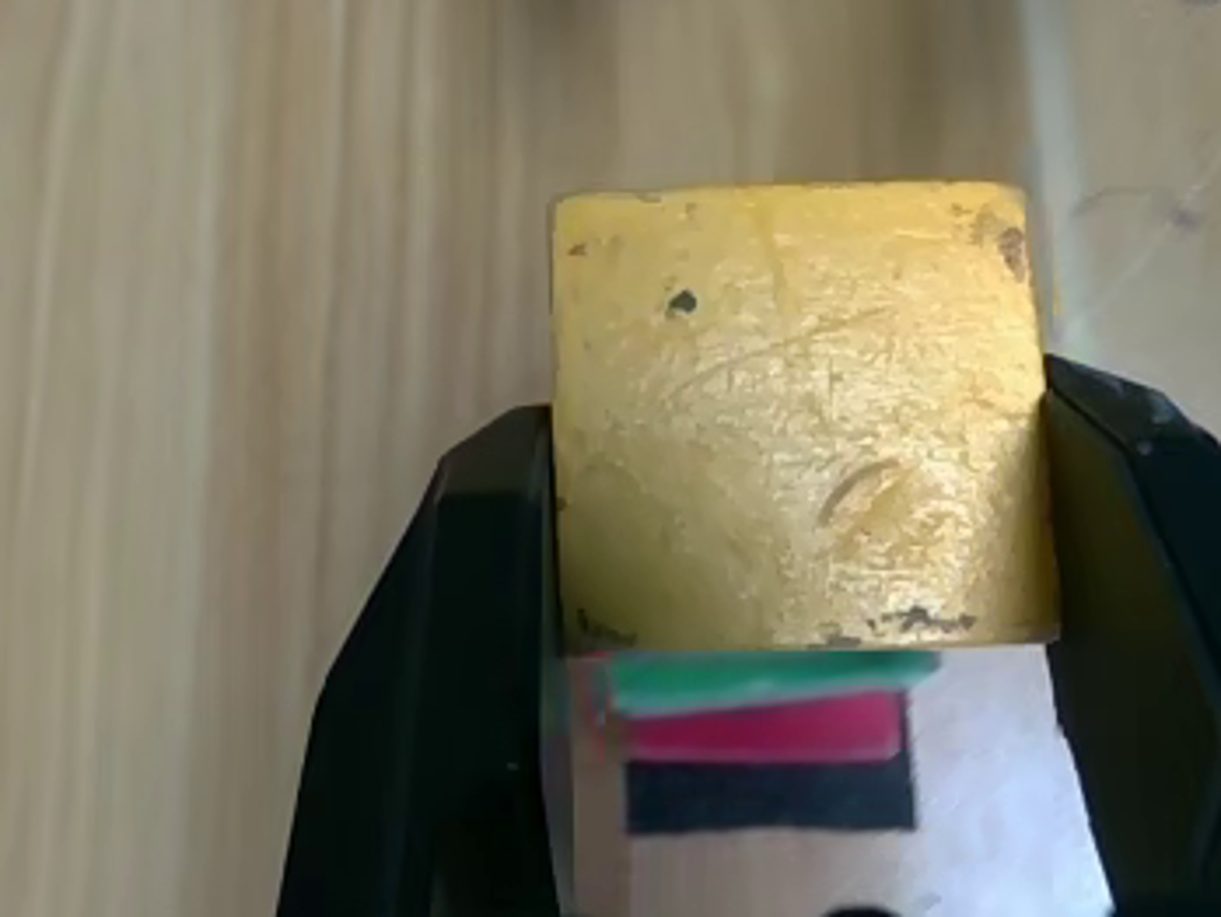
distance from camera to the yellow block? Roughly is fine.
0.12m
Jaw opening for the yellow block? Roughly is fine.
0.04m
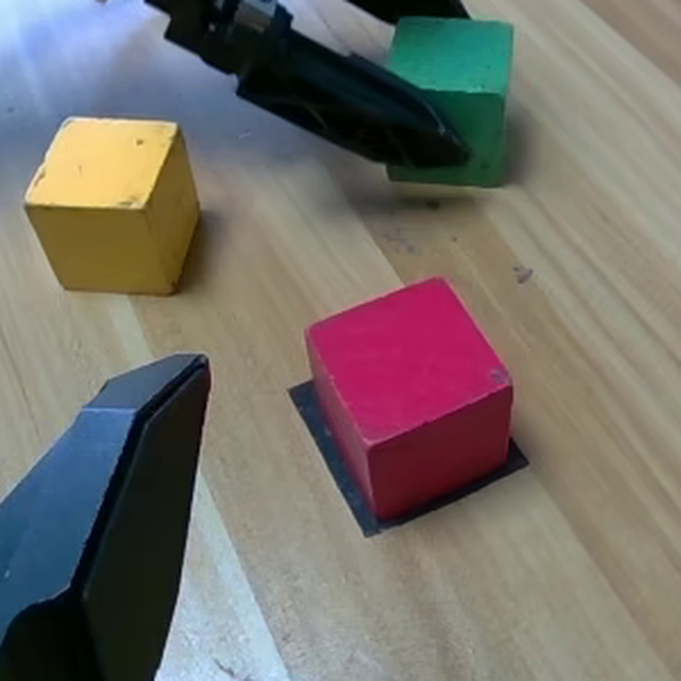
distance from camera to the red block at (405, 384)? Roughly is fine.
0.22m
